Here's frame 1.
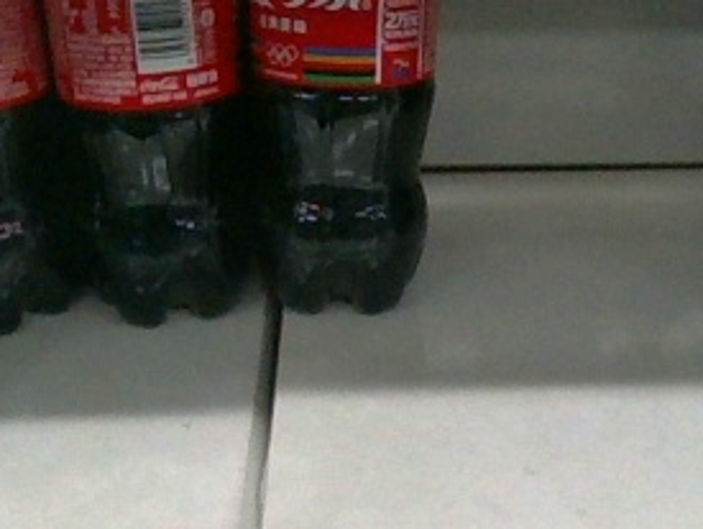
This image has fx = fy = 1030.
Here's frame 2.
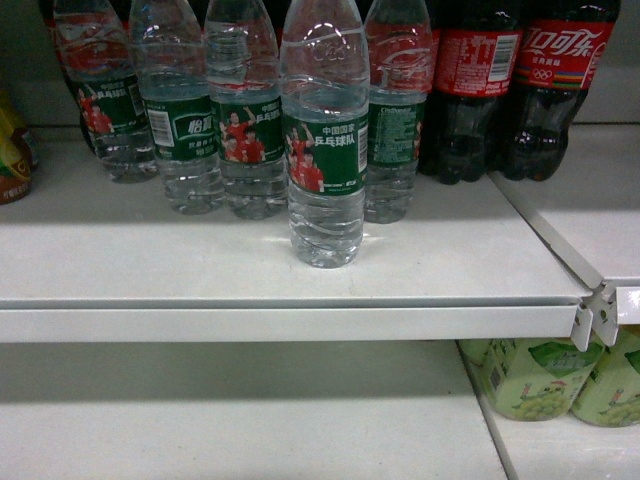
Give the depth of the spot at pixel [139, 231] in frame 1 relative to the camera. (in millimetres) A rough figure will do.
About 443mm.
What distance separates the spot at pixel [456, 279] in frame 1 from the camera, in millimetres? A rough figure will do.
About 488mm.
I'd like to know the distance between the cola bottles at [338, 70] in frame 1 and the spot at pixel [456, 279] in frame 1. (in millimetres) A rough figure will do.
About 125mm.
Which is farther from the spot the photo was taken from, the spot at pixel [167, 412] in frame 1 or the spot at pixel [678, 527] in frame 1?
The spot at pixel [167, 412] in frame 1.
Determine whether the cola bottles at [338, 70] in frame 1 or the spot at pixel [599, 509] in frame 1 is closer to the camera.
The spot at pixel [599, 509] in frame 1.
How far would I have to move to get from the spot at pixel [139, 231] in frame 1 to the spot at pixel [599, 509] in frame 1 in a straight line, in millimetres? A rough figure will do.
About 226mm.
